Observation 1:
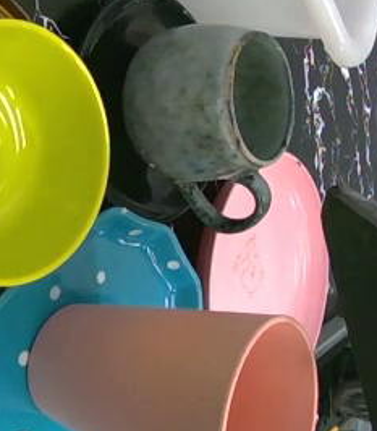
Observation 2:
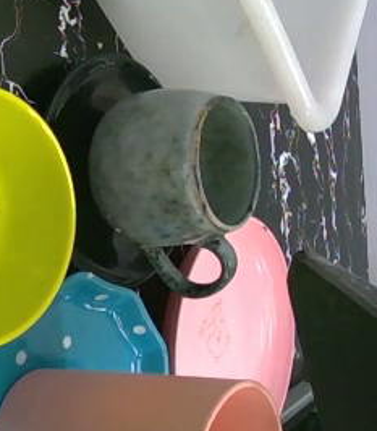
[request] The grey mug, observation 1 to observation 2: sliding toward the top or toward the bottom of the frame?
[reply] toward the bottom
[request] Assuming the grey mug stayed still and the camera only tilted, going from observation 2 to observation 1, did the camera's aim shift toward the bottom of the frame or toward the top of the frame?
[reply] toward the bottom of the frame
